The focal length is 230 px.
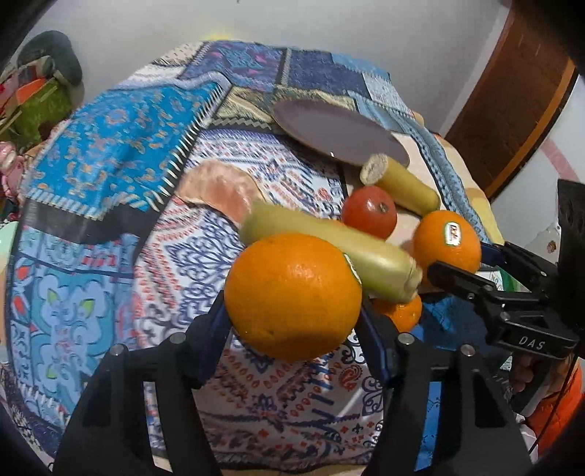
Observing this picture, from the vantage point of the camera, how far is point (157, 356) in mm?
60

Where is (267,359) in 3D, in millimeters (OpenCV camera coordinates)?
(-16, 74, 121)

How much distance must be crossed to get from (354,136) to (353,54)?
1.302 metres

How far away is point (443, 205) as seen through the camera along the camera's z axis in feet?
0.873

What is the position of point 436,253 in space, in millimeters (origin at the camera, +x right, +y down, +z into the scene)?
(99, 11, 132)

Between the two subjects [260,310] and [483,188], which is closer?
[260,310]

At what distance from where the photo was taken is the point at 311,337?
8.5 cm

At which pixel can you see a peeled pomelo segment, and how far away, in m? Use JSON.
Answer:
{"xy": [223, 190], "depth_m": 0.176}

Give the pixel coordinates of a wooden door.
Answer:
(512, 81)

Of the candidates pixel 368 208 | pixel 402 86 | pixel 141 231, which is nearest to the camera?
pixel 141 231

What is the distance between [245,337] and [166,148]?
0.210 meters

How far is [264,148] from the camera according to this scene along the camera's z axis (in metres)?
0.232

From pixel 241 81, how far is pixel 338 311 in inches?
16.51

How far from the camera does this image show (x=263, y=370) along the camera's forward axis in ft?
0.380

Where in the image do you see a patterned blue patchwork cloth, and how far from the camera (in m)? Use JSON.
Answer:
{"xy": [110, 147], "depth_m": 0.170}

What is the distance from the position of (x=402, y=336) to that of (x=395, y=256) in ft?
0.166

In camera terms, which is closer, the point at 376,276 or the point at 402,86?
the point at 376,276

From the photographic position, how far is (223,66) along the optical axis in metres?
0.317

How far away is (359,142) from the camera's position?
28.9cm

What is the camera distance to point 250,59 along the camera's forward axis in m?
0.391
